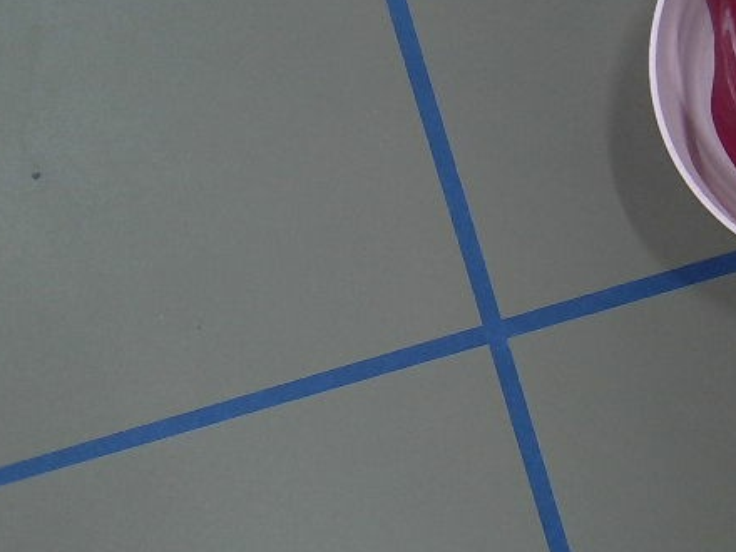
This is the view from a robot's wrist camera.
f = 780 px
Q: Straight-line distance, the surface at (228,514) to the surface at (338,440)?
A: Somewhere around 7.4 centimetres.
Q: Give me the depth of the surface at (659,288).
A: Estimated at 37.8 centimetres.
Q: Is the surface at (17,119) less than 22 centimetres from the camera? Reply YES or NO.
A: NO
